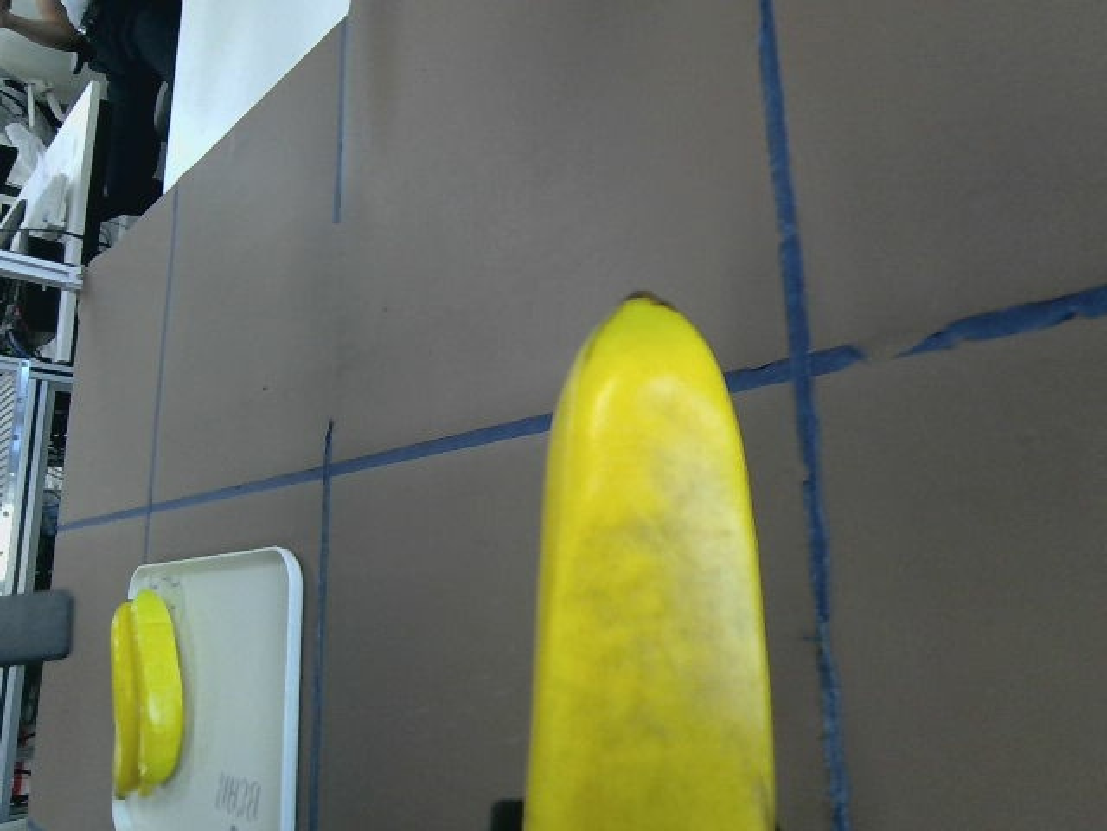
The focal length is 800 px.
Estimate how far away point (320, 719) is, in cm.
57.7
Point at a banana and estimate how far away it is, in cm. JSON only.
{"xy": [651, 719], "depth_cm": 11.0}
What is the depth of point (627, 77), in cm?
43.8
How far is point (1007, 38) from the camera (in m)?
0.295
